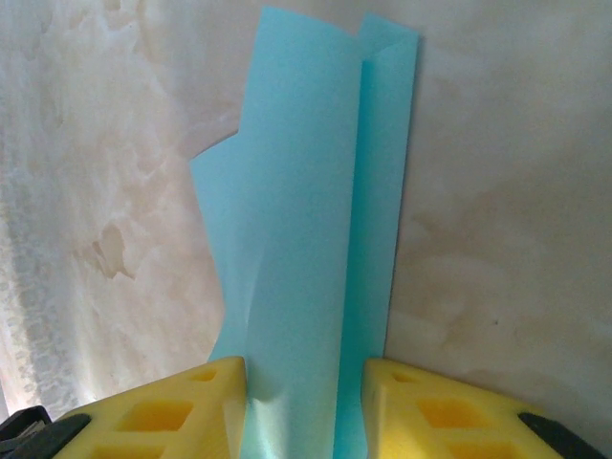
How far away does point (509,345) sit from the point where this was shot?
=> 7.0 centimetres
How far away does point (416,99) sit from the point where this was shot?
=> 7.2 centimetres
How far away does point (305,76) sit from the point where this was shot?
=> 8.5 centimetres
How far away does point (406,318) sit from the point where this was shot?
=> 8.3 centimetres
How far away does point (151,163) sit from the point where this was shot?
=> 14.3 centimetres
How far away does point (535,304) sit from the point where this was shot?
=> 6.5 centimetres
